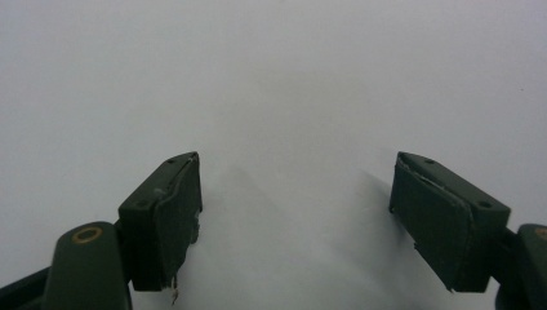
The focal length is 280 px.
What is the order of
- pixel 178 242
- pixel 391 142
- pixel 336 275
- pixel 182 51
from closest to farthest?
1. pixel 178 242
2. pixel 336 275
3. pixel 391 142
4. pixel 182 51

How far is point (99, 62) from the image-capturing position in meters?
0.147

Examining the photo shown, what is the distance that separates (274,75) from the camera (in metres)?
0.145

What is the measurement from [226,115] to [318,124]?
0.043 meters

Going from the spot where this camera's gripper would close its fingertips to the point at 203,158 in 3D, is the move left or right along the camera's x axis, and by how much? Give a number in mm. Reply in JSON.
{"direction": "left", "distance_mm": 39}

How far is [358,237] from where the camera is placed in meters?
0.108

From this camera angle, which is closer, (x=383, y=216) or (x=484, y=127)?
(x=383, y=216)

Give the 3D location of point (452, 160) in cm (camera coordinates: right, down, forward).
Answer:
(8.0, 0.3, 12.4)

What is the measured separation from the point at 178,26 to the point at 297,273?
0.146 meters

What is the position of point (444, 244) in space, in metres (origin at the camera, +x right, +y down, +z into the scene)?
(0.043, 0.023, 0.070)

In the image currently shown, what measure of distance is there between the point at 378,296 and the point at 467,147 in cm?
8.0

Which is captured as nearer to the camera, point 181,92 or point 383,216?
point 383,216

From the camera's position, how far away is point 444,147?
12.7cm

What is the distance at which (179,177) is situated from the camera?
0.252ft

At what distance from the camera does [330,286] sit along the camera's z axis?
10.0 centimetres

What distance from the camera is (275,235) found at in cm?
10.8

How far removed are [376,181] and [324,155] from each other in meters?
0.024

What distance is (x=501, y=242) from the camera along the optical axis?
0.206 feet

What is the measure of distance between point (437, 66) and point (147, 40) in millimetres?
160

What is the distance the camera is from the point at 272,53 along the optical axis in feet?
0.500

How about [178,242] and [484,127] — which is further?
[484,127]

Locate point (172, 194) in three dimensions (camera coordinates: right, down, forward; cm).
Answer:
(-2.5, 1.0, 7.0)

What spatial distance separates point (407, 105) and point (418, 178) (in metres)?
0.070

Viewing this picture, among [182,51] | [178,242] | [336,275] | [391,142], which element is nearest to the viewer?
[178,242]

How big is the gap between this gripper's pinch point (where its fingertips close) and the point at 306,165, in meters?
0.011

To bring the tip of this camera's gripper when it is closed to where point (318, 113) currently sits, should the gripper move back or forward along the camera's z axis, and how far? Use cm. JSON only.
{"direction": "forward", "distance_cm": 2.2}

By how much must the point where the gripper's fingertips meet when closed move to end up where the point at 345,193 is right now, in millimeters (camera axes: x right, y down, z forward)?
(21, 9, 4)
